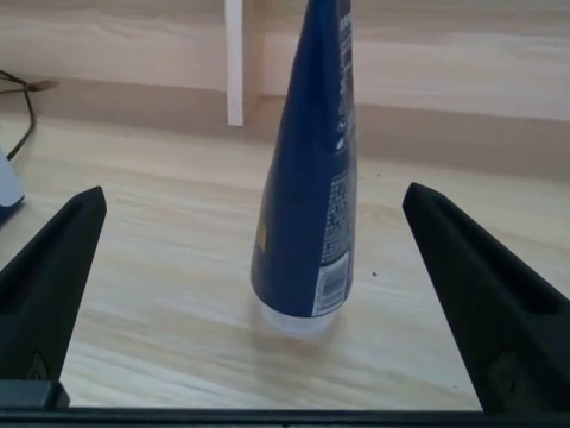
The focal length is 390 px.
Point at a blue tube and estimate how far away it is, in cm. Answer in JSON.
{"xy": [308, 178], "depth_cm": 14.6}
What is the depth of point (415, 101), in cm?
41.9
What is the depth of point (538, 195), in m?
0.31
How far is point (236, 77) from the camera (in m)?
0.41
